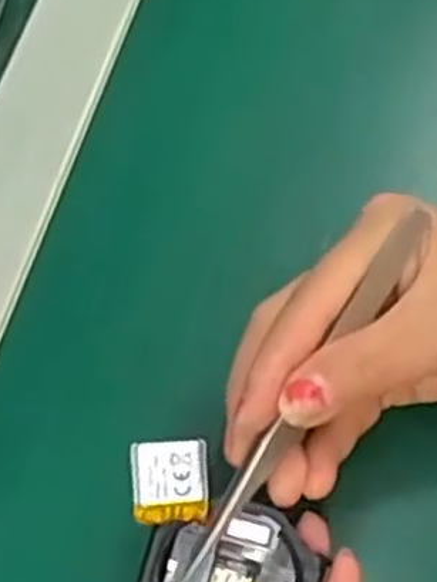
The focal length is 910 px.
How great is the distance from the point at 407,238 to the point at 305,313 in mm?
38

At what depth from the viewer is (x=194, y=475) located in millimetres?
262

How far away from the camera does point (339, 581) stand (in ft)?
0.852

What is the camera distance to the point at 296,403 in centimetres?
24.7

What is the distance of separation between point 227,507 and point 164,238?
20.1cm

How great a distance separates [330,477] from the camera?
0.262 m

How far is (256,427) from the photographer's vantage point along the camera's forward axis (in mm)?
251

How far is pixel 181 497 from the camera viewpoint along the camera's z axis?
26.0 centimetres

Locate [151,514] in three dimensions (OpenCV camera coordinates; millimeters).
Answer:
(-19, 64, 258)

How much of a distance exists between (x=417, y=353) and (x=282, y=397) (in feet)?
0.129

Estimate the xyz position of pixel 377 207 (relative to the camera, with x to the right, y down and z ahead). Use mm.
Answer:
(48, -25, 272)

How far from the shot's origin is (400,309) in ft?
0.836

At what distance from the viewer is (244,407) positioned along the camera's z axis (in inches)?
9.83

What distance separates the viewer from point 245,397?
0.250 meters

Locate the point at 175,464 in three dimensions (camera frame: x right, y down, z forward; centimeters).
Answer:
(-1.2, 5.1, 26.2)
